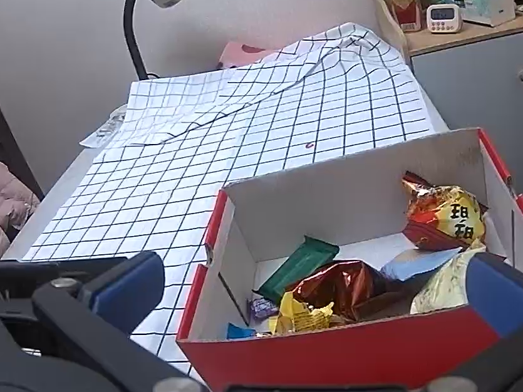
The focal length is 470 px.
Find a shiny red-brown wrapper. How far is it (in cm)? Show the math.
Location: (349, 284)
Edges: (338, 313), (356, 260)
Apparent span = √((356 - 338)² + (313 - 260)²) = 56 px
Actual span ≈ 5.0 cm
Depth = focal length · actual span / apparent span = 470 · 5.0 / 56 = 42.0 cm
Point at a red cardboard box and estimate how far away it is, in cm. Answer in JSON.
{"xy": [349, 202], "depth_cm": 49.2}
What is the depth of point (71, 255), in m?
0.640
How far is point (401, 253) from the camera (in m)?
0.482
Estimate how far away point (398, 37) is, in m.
0.963
